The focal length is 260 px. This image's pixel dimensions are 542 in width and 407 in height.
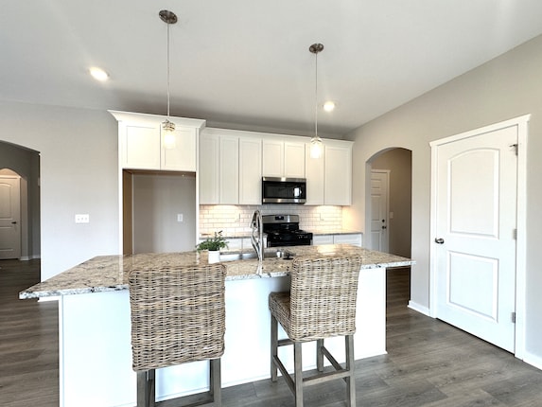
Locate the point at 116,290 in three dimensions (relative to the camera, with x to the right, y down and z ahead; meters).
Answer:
(-0.90, 0.51, 1.52)

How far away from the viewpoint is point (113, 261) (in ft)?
6.83

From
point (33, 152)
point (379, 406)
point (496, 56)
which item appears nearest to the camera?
point (379, 406)

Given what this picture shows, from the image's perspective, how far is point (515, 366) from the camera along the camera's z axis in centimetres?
212

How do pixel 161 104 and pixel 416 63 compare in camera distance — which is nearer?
pixel 416 63

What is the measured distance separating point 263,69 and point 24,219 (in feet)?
25.1

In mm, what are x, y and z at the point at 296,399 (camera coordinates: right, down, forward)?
(149, 1161, 1519)

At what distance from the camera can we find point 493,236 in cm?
250

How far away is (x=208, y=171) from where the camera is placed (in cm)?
399

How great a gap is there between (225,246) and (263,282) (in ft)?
1.33

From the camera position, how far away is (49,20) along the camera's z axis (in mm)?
2012

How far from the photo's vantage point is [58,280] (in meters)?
1.51

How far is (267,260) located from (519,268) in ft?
7.21

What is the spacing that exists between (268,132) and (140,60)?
2302 mm

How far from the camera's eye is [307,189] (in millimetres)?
4479

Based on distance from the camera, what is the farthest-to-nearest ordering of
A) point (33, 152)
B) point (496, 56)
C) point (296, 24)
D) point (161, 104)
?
point (33, 152) > point (161, 104) > point (496, 56) > point (296, 24)

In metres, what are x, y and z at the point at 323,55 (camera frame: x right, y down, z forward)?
(0.47, -1.35, 2.45)

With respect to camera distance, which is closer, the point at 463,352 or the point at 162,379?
the point at 162,379

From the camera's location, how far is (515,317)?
2.28m

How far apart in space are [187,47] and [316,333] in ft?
8.20

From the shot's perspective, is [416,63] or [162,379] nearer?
[162,379]

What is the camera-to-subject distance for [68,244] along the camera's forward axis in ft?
12.1

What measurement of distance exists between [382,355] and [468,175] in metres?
1.99
